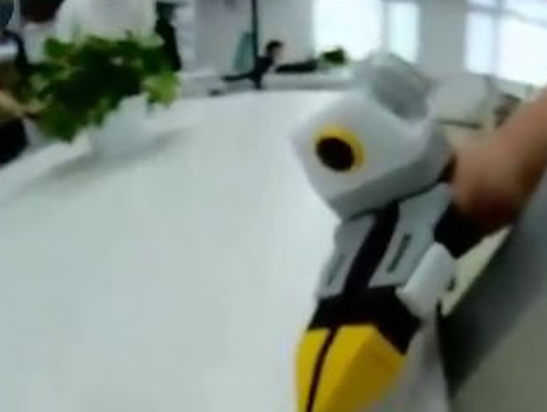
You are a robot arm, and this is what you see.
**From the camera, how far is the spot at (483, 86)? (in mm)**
approximately 4050 mm

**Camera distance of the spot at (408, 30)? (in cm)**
approximately 419.8 cm

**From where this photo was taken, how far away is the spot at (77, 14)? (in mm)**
approximately 1116 mm

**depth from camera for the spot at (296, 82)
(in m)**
approximately 3.158 m

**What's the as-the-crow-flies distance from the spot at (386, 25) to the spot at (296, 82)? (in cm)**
approximately 207.4 cm

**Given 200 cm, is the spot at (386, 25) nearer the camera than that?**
nope

